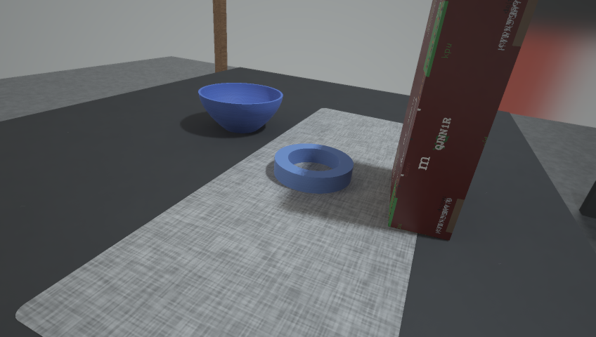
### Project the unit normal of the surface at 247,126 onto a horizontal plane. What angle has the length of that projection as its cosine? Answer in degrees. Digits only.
42

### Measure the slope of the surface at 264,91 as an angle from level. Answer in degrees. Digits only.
76

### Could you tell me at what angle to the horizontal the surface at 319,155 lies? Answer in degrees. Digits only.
90

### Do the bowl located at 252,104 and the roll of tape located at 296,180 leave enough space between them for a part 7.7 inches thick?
no

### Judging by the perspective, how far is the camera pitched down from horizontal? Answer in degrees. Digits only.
27

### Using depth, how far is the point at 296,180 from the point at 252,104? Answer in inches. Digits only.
7.2

